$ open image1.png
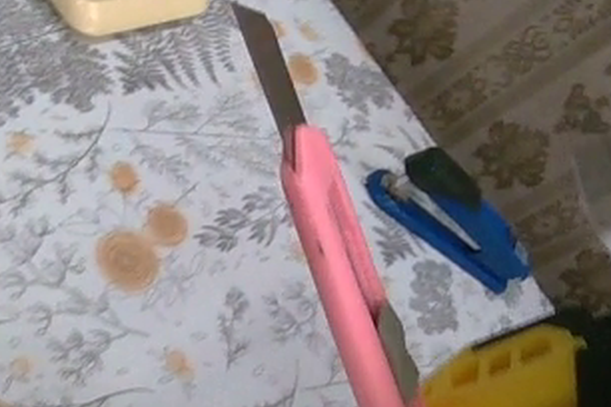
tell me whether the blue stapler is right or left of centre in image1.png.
Right.
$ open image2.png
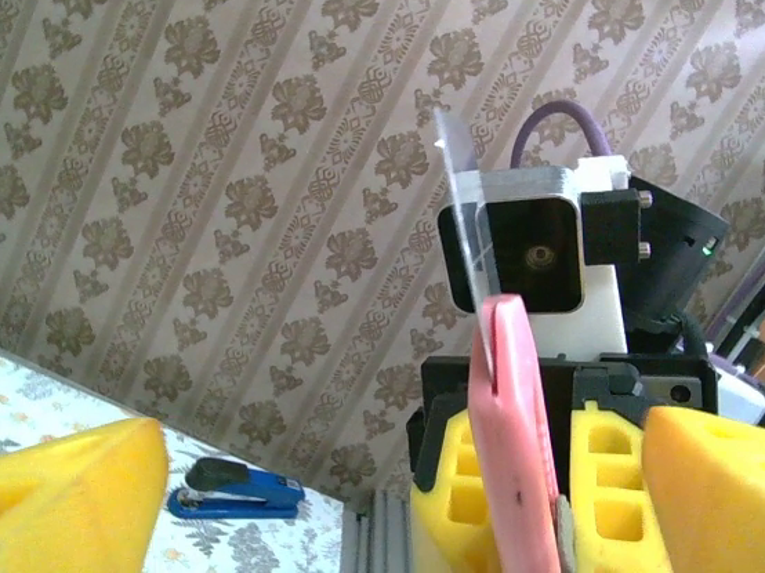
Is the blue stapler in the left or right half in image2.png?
Left.
